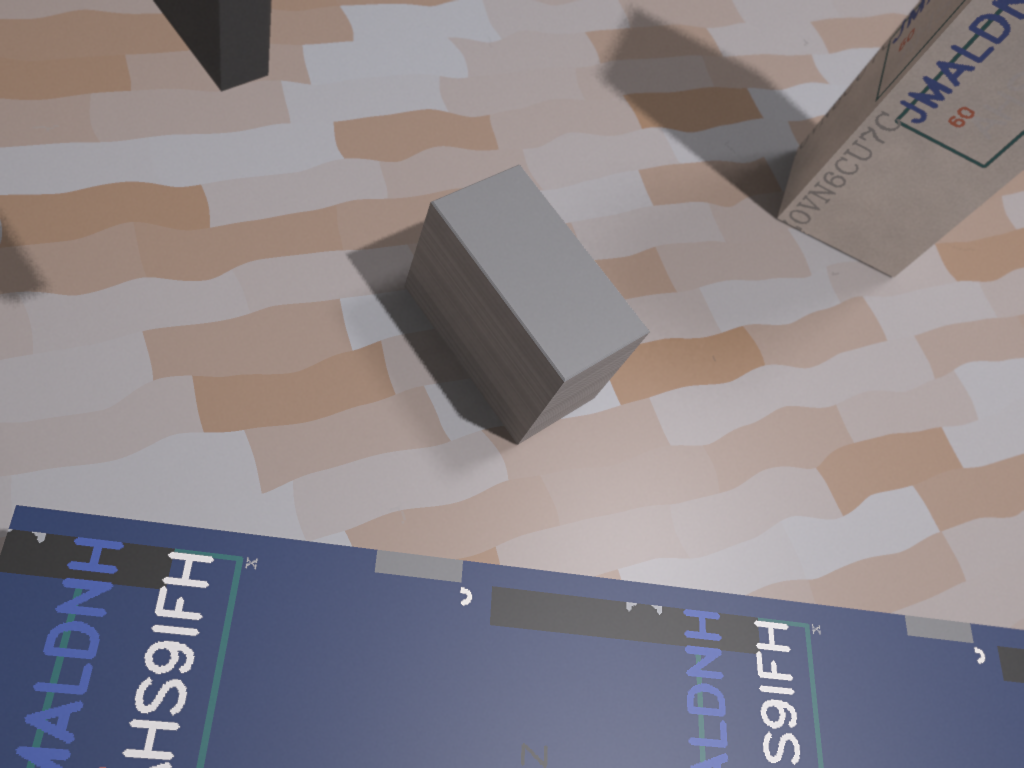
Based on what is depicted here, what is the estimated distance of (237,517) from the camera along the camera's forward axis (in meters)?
0.215

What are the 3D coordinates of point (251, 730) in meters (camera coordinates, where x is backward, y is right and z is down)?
(-0.167, -0.049, 0.065)

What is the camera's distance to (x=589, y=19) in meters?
0.326

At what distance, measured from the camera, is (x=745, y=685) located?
197 millimetres

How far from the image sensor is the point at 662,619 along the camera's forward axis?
0.199m

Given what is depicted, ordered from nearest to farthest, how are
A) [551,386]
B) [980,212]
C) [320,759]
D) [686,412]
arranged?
[320,759], [551,386], [686,412], [980,212]

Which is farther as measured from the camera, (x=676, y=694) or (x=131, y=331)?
(x=131, y=331)

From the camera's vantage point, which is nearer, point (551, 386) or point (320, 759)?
point (320, 759)

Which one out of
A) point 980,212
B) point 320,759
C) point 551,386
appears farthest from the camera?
point 980,212

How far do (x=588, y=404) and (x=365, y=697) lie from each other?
0.360 ft

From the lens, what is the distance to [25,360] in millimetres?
217

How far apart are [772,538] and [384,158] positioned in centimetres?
16.1

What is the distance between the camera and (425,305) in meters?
0.249

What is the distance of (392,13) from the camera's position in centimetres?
30.0

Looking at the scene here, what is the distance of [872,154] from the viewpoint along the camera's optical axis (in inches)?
10.72

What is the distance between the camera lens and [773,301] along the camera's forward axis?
0.291 metres

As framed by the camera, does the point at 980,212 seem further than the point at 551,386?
Yes

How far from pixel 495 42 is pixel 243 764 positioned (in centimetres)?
24.1

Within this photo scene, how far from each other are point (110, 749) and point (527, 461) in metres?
0.121

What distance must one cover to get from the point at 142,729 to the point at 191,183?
151mm

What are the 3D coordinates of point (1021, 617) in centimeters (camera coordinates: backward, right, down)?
(-26.3, 15.1, 6.9)

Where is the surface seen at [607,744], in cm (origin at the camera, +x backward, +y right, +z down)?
(-18.4, 2.0, 7.4)

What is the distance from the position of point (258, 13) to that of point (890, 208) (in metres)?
0.226
